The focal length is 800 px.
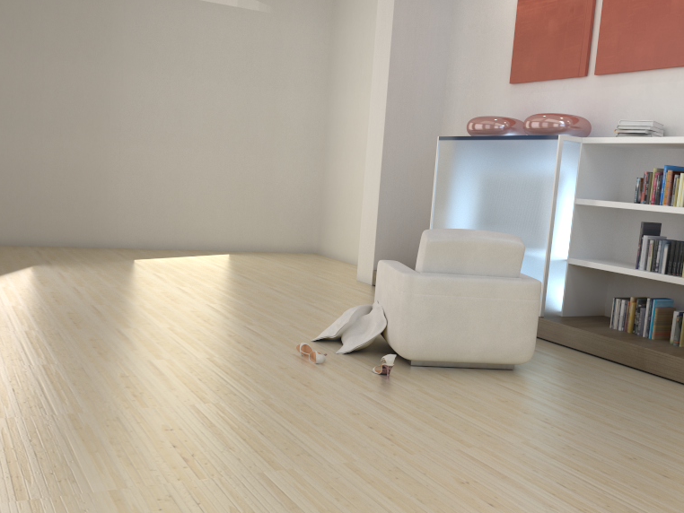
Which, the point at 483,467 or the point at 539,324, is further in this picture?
the point at 539,324

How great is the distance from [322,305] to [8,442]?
398cm

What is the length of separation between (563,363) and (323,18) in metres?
7.27

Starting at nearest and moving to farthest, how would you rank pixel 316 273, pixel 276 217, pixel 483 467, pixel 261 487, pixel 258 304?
pixel 261 487 → pixel 483 467 → pixel 258 304 → pixel 316 273 → pixel 276 217

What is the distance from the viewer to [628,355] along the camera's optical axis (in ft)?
17.2

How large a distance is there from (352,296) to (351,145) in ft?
11.4

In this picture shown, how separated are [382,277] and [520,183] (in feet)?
5.63

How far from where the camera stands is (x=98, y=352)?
184 inches

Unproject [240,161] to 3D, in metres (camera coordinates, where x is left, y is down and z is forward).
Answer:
(1.36, -1.26, 10.79)

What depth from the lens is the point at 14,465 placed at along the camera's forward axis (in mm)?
2890

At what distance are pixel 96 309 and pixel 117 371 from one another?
1.83m

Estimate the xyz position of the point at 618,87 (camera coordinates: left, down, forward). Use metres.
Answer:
(-2.21, -1.35, 6.35)

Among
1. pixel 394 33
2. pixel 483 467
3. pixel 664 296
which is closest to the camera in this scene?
pixel 483 467

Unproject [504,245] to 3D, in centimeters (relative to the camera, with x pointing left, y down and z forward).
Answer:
(-99, -7, 481)

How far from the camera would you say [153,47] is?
10119mm

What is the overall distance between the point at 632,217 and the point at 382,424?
11.3 ft

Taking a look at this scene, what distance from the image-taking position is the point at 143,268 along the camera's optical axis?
27.7 ft

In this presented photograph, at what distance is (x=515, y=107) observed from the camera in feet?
24.6

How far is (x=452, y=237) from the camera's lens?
477cm

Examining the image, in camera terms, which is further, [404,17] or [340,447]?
[404,17]

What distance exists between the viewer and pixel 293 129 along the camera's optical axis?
11.1m

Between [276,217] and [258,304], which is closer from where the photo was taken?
[258,304]

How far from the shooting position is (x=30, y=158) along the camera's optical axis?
31.6 feet
